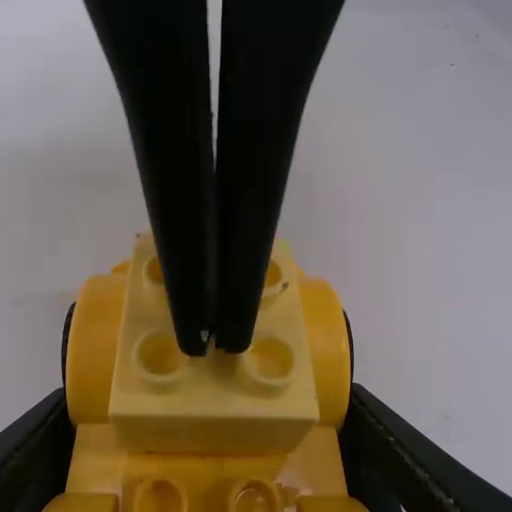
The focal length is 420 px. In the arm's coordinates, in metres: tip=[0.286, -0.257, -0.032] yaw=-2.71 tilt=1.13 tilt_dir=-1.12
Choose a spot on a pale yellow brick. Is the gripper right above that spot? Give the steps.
Pale yellow brick: at (211, 401)
Where the gripper would land: (207, 411)
Offset right in the picture ≈ 0.002 m
Offset up in the picture ≈ -0.011 m (measured in the arm's xy plane; from this camera angle, the point appears above the landing spot)
Picture right, in the arm's axes = (cos(yaw), sin(yaw)) = (cos(-2.71), sin(-2.71)) = (-0.908, -0.418)
Picture up, in the arm's axes = (-sin(yaw), cos(yaw)) = (0.418, -0.908)
Move = offset right × picture right + offset up × picture up = 0.002 × (-0.908, -0.418) + (-0.011) × (0.418, -0.908) = (-0.006, 0.009) m
Target = tip + move = (0.286, -0.257) + (-0.006, 0.009) = (0.280, -0.248) m
Distance to move = √((-0.006)² + 0.009²) = 0.011 m
Lined up (within 0.02 m)? 0.011 < 0.02, so yes
